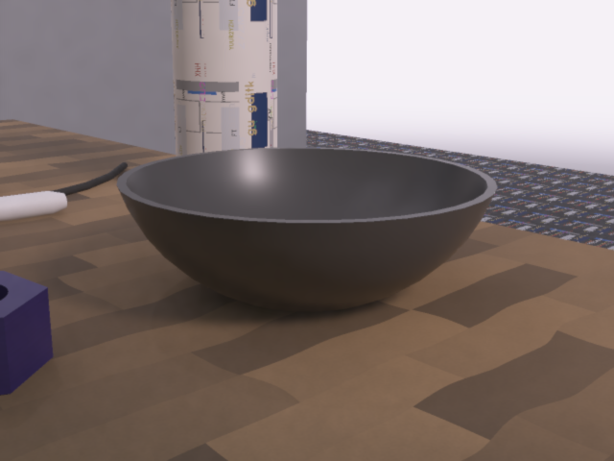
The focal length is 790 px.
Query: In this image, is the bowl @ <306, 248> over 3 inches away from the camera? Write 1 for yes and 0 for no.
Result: 1
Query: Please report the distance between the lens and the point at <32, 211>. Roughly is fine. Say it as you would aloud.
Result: Fourteen inches
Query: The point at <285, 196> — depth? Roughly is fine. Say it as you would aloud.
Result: Thirteen inches
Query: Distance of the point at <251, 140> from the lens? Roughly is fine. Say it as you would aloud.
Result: Fifteen inches
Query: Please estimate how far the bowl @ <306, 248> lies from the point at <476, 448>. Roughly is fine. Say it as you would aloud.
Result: Three inches
